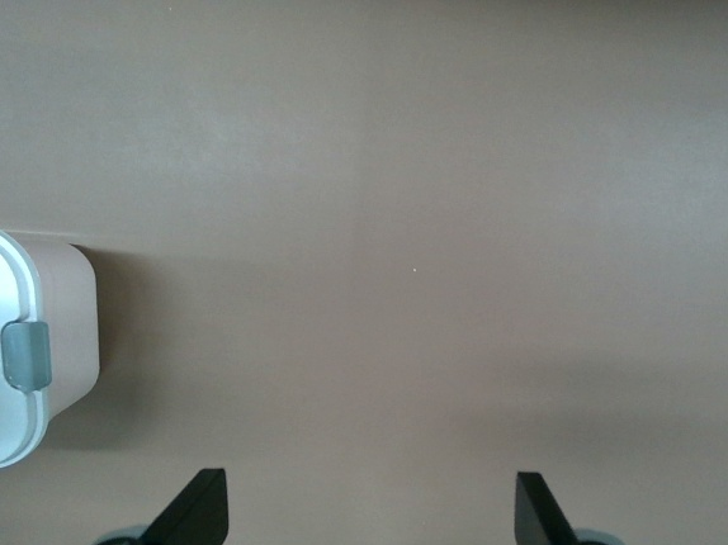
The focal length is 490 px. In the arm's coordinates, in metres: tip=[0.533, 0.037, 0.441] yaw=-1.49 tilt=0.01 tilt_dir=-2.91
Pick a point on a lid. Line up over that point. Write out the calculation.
Lid: pixel (23, 330)
Going straight down, the gripper lands at: (396, 308)
Gap right in the picture ≈ -0.337 m
Gap up in the picture ≈ 0.007 m, after correcting for the viewing angle (in raw pixels, the point is below the landing spot)
Picture right, in the arm's axes = (cos(yaw), sin(yaw)) = (cos(-1.49), sin(-1.49)) = (0.081, -0.997)
Picture up, in the arm's axes = (-sin(yaw), cos(yaw)) = (0.997, 0.081)
Move = gap right × picture right + gap up × picture up = -0.337 × (0.081, -0.997) + 0.007 × (0.997, 0.081) = (-0.020, 0.337) m
Target = tip + move = (0.533, 0.037) + (-0.020, 0.337) = (0.513, 0.374) m
Distance to move = √((-0.020)² + 0.337²) = 0.338 m
Lined up before the move (within 0.02 m)? 0.338 ≥ 0.02, so no
